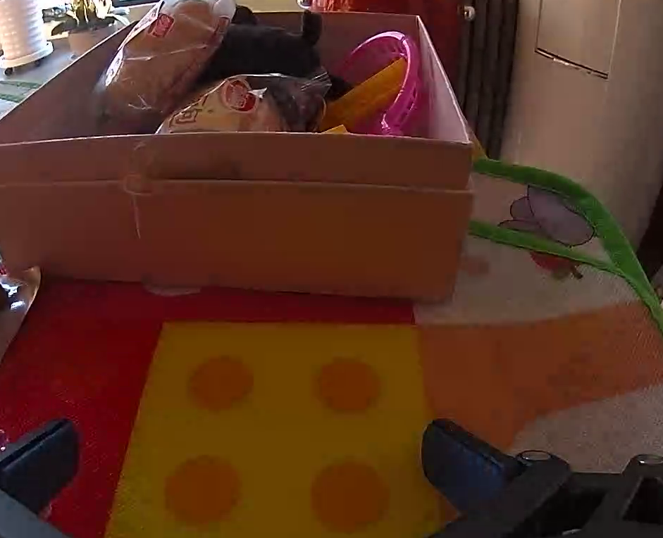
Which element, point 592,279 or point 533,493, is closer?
point 533,493

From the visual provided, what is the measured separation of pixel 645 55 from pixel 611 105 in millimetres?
109

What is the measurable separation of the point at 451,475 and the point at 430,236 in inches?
3.76

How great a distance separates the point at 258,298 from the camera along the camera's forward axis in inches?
8.21

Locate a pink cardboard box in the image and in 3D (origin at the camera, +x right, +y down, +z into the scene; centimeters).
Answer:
(229, 217), at (-3.7, -1.9, 18.7)

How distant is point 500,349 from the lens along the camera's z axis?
19.0cm

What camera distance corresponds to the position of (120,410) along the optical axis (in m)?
0.165

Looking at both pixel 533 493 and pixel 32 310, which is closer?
pixel 533 493

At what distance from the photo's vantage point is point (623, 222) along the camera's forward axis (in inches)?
36.24

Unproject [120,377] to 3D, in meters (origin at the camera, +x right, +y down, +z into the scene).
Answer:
(-0.076, 0.039, 0.176)

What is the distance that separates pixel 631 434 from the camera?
156 mm

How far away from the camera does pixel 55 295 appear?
20.7 centimetres

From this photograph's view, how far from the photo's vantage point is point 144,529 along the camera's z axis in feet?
0.436

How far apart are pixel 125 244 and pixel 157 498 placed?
0.102 metres

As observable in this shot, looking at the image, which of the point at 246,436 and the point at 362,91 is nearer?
the point at 246,436

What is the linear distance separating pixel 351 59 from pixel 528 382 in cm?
21.4

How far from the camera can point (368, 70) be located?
11.68 inches

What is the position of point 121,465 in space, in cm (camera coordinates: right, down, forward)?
(-6.5, 6.2, 14.9)

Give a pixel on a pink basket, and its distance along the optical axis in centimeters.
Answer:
(384,84), 27.6 centimeters
